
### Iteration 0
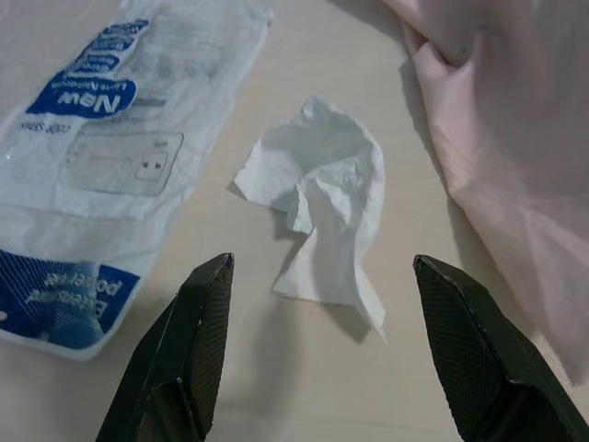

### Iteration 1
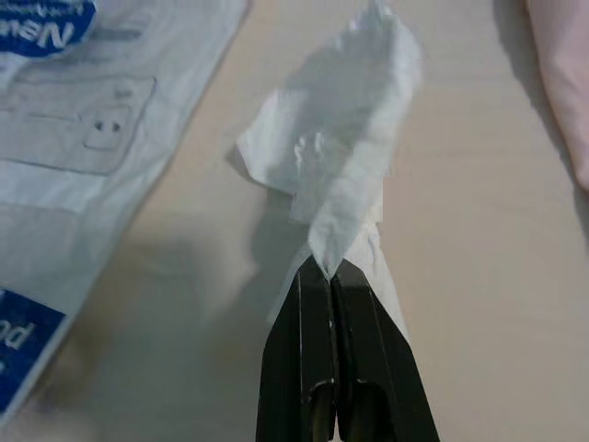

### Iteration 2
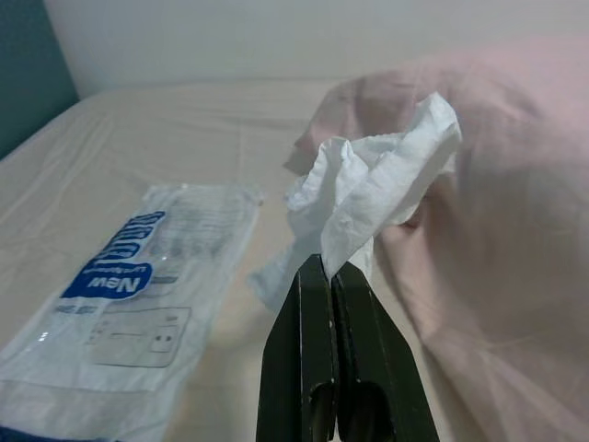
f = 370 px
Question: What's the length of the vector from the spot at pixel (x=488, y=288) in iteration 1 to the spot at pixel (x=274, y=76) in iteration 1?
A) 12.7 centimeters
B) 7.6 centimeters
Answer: A)

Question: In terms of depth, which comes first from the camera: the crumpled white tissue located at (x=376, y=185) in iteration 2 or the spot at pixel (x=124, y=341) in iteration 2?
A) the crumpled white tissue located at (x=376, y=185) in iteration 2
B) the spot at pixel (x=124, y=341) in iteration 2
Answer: A)

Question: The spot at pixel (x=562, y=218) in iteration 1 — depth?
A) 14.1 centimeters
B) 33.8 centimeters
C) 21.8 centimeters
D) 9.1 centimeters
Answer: A)

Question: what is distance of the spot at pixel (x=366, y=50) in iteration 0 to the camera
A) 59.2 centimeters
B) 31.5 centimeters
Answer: B)

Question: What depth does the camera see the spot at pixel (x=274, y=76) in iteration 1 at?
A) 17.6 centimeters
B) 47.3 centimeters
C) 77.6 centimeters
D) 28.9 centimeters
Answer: A)

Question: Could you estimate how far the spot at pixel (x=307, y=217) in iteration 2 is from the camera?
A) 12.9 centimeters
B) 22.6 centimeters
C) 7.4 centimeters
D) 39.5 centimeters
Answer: A)

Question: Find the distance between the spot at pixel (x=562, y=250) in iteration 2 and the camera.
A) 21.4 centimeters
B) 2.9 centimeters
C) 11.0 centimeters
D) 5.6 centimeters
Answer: A)

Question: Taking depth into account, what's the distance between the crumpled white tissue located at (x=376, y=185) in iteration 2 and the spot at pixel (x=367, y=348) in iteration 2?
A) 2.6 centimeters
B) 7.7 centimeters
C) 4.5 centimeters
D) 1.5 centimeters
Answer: C)

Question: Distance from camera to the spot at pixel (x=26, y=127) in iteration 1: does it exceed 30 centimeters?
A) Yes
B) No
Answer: B)

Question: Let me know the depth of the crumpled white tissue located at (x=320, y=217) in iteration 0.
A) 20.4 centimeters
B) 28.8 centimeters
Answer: A)

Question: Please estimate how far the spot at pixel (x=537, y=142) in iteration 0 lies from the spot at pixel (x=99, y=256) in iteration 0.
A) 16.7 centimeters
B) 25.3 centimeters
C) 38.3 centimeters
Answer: B)

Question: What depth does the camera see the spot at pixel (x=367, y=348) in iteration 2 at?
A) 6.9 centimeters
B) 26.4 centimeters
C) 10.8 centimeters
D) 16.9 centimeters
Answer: A)

